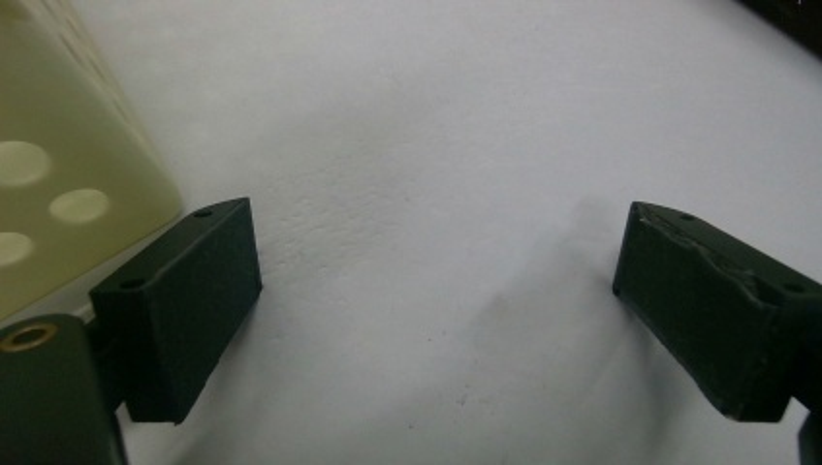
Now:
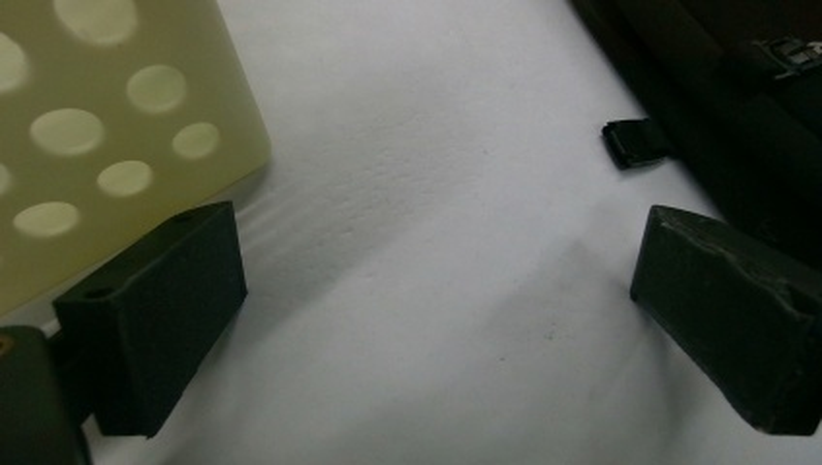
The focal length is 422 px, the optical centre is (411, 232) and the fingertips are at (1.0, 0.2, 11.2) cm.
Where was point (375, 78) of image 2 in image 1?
[299, 121]
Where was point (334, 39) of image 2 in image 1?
[259, 80]
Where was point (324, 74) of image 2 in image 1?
[247, 117]
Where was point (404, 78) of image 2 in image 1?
[329, 120]
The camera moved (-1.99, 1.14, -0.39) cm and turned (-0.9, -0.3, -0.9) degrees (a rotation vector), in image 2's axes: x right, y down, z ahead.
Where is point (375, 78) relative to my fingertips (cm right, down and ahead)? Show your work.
Match in image 1: (299, 121)
Lens distortion: small
Corrected for the turn = (299, 121) rotated by (0.9, 0.3, 0.9) degrees = (303, 112)
Shift in x = 303 - 375 = -72 px
Pixels from centre = 303 - 411 = -108 px
Depth = (focal length * move right - pixels from centre * move ahead) / shift = (422 * (-1.99) - (-108) * (-0.39)) / (-72) = (-839.78 - 42.12) / (-72) = -881.9 / (-72) = 12.2 cm
Right of the camera = (x - centre x) * depth / focal length = (375 - 411) * 12.2 / 422 = -1.0 cm
Down from the camera = (y - centre y) * depth / focal length = (78 - 232) * 12.2 / 422 = -4.5 cm
From the fingertips = (right, down, depth) - fingertips = (-1.0, -4.5, 12.2) - (1.0, 0.2, 11.2) = (-2.0, -4.7, 1.0) cm
Would the fingertips close on that exact spot? no
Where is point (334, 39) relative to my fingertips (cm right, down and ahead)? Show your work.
Match in image 1: (259, 80)
Lens distortion: small
Corrected for the turn = (259, 80) rotated by (0.9, 0.3, 0.9) degrees = (263, 70)
Shift in x = 263 - 334 = -71 px
Pixels from centre = 263 - 411 = -148 px
Depth = (focal length * move right - pixels from centre * move ahead) / shift = (422 * (-1.99) - (-148) * (-0.39)) / (-71) = (-839.78 - 57.72) / (-71) = -897.5 / (-71) = 12.6 cm
Right of the camera = (x - centre x) * depth / focal length = (334 - 411) * 12.6 / 422 = -2.3 cm
Down from the camera = (y - centre y) * depth / focal length = (39 - 232) * 12.6 / 422 = -5.8 cm
From the fingertips = (right, down, depth) - fingertips = (-2.3, -5.8, 12.6) - (1.0, 0.2, 11.2) = (-3.3, -6.0, 1.4) cm
Would the fingertips close on that exact spot? no
